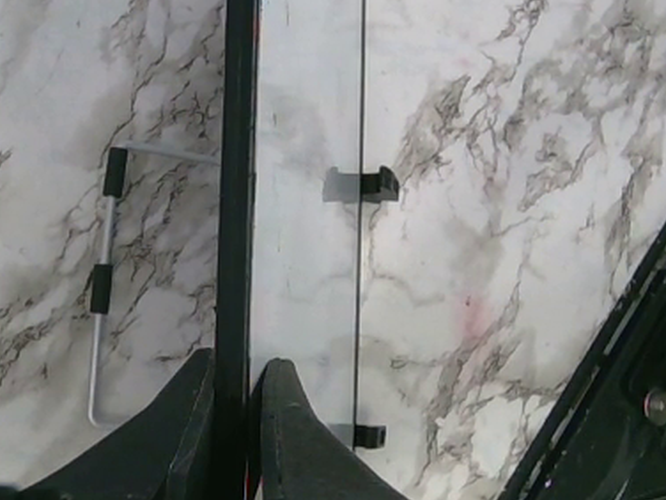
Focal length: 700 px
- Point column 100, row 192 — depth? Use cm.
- about 36.4 cm
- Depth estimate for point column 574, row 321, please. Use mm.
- about 526 mm
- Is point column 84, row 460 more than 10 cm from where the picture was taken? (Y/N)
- N
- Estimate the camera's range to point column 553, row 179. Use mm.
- about 528 mm
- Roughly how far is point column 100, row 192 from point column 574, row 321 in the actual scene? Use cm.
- about 35.3 cm
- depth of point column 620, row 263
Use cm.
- about 55.5 cm
